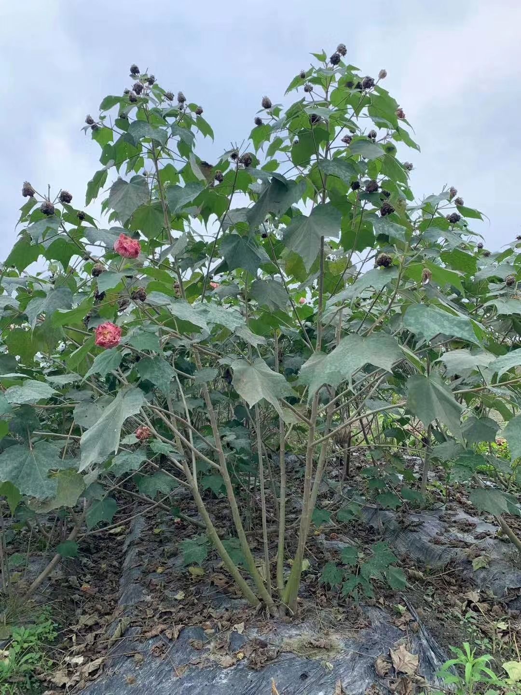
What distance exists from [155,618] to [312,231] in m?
2.16

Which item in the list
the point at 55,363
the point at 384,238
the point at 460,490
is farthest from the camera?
the point at 460,490

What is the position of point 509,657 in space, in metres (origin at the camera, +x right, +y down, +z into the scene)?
(1.20, 1.50, 2.38)

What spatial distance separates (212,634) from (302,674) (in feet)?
1.72

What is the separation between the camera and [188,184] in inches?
80.4

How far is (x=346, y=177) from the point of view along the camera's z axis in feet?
6.07

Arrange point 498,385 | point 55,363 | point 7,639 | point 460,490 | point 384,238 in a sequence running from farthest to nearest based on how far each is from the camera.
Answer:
point 460,490 > point 55,363 > point 7,639 > point 384,238 > point 498,385

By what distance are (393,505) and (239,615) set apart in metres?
1.27

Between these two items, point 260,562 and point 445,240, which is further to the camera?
point 260,562

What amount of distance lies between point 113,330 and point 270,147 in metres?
1.13

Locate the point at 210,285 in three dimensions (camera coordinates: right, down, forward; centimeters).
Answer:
(-26, -32, 257)

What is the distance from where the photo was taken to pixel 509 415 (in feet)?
7.82

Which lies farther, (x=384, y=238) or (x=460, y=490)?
(x=460, y=490)

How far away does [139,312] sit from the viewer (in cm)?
197

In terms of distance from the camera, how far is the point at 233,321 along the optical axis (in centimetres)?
177

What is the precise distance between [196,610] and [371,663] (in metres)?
0.96

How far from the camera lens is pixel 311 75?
2.04 m

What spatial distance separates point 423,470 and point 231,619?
7.02 feet

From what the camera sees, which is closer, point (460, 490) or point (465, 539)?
point (465, 539)

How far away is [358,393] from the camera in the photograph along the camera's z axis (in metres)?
2.09

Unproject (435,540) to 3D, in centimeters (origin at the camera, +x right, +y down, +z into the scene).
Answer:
(120, 132, 337)

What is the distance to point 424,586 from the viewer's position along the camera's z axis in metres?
2.99

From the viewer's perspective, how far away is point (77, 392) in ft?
8.22
